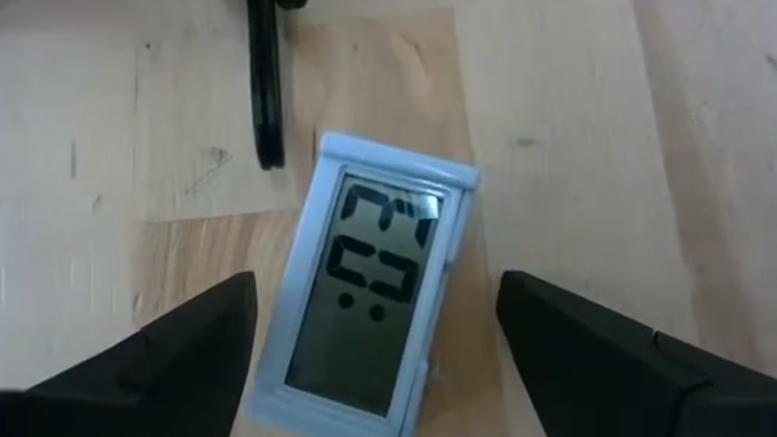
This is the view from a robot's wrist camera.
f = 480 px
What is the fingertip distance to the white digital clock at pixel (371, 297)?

1.3 centimeters

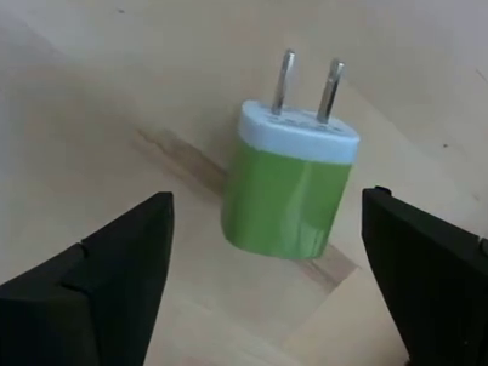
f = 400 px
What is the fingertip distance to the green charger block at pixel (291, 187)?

0.8 centimeters

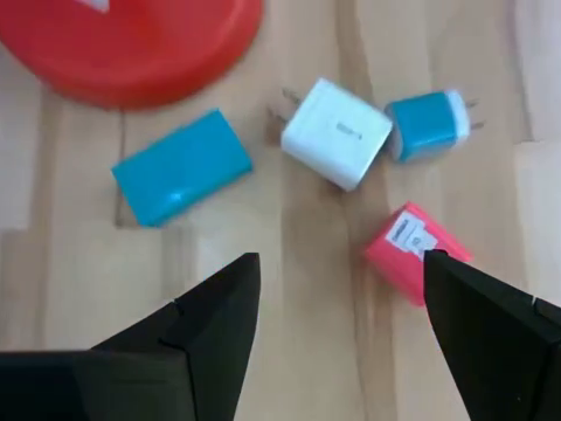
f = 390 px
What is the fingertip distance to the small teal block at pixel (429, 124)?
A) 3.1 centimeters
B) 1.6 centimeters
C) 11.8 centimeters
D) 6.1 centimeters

C) 11.8 centimeters

